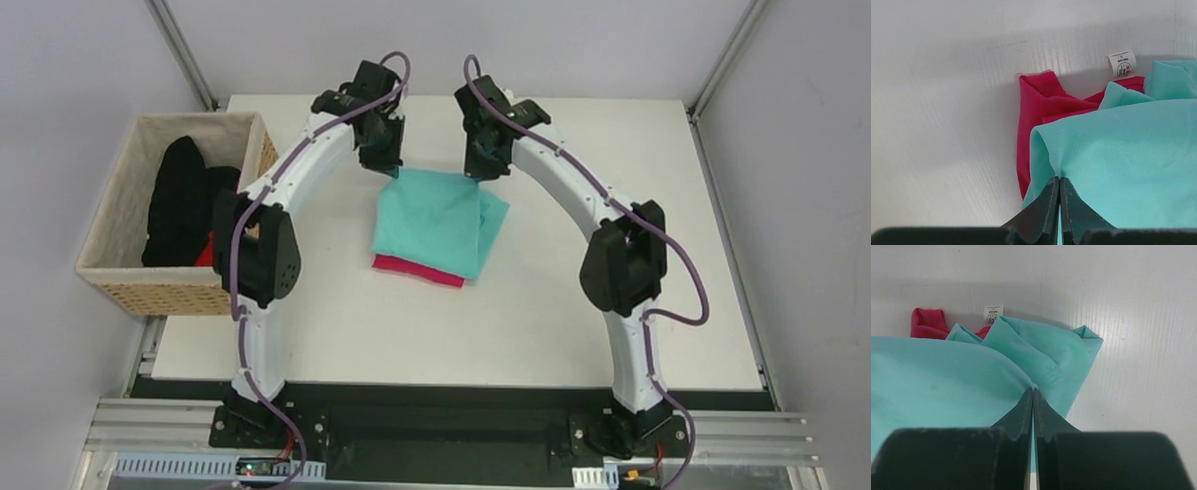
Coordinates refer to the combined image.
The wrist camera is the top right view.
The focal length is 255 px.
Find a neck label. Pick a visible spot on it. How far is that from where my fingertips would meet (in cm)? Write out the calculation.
Where the fingertips would meet: at (1059, 182), depth ≈ 14.9 cm
Neck label: at (1123, 62), depth ≈ 24.9 cm
Forward = object depth - fingertip depth = 24.9 - 14.9 = 10.0 cm
Right of the fingertips ≈ 6.2 cm
Down from the fingertips ≈ -10.6 cm
Distance = √(forward² + right² + down²) = √(10.0² + 6.2² + (-10.6)²) = 15.8 cm
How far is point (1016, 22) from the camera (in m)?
0.226
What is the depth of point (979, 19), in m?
0.220
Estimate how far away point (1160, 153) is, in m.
0.154
